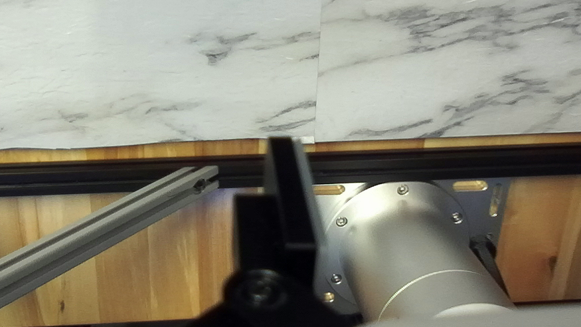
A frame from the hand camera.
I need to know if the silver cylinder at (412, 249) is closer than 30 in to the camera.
Yep.
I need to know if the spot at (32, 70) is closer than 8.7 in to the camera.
Nope.
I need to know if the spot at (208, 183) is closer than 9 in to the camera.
Nope.
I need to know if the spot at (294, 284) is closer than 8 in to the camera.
Yep.
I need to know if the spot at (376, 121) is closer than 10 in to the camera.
Nope.
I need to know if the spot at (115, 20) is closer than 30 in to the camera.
Yep.
